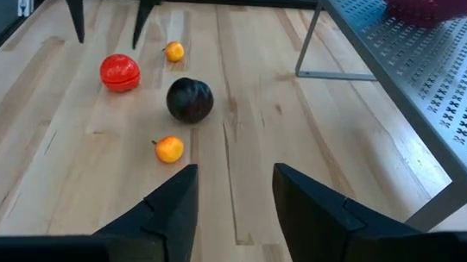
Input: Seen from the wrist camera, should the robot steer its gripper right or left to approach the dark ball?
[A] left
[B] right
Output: A
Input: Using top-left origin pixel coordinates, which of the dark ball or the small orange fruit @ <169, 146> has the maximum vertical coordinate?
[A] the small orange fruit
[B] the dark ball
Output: A
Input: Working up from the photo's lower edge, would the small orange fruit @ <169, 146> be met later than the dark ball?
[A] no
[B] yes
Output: A
